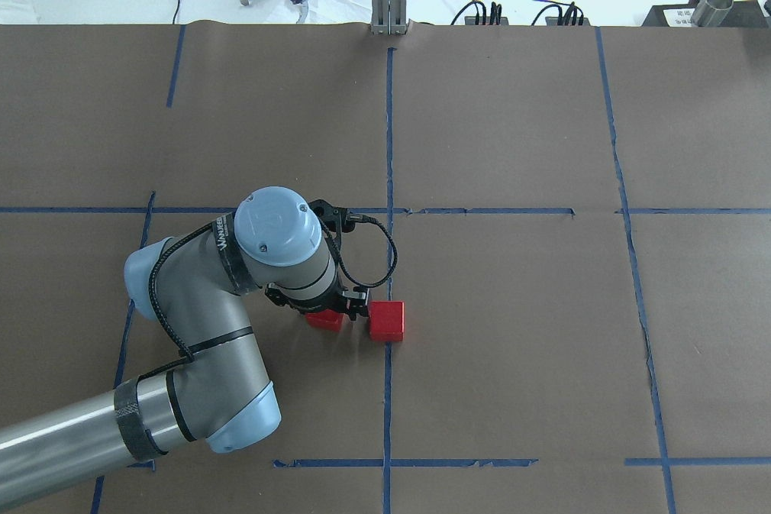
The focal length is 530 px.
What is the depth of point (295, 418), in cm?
77.9
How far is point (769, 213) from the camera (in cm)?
90.0
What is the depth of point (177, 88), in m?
0.981
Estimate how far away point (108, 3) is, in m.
1.201
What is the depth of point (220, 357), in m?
0.516
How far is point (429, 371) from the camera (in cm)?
80.2
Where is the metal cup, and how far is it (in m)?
(708, 13), 1.075 m
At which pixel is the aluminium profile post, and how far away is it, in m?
(388, 17), 0.992 m
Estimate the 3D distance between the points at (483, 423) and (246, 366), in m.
0.389
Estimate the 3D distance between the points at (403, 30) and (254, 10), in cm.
39.3
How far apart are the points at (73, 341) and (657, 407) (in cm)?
88.6
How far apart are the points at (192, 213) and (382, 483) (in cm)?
53.0
